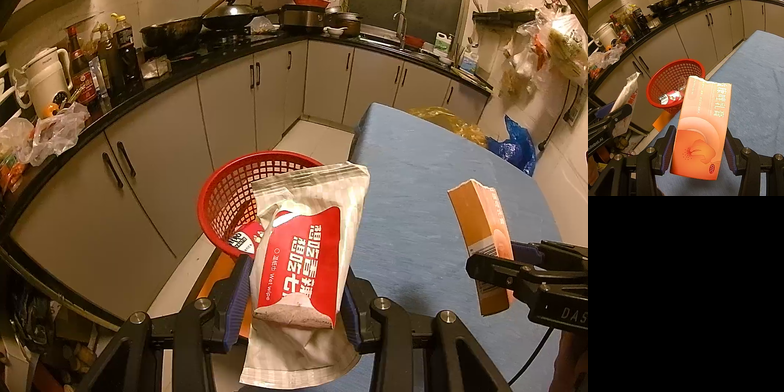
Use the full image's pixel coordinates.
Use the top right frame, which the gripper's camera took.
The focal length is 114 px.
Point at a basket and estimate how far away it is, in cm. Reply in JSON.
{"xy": [673, 75], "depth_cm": 44.5}
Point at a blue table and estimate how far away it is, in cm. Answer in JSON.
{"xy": [782, 100], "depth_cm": 22.3}
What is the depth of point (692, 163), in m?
0.088
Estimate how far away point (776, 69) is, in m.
0.278
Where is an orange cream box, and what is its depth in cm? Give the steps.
Pixel: (703, 128)
Opposite edges: (678, 123), (726, 133)
Apparent span = √((726 − 678)² + (133 − 123)²) = 49 px
Physical span ≈ 4.5 cm
Distance from the camera = focal length × physical span / apparent span = 114 × 4.5 / 49 = 10.5 cm
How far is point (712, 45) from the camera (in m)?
1.156
